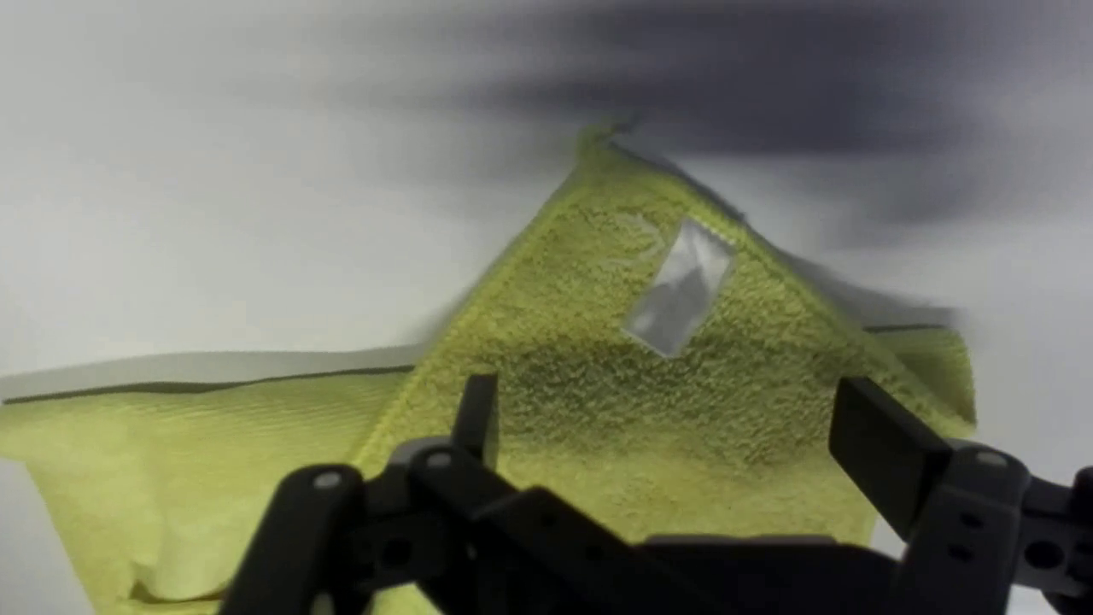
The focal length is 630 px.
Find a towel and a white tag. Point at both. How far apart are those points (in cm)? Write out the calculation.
Towel: at (589, 265), depth ~ 18.2 cm
White tag: at (680, 287), depth ~ 18.3 cm
Difference across the image ~ 2.7 cm
Depth difference = 18.3 - 18.2 = 0.1 cm
Straight-line distance = sqrt(difference across the image**2 + depth difference**2) = sqrt(2.7**2 + 0.1**2) = 2.7 cm
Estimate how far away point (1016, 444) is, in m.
0.20
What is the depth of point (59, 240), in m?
0.20
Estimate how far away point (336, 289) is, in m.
0.19
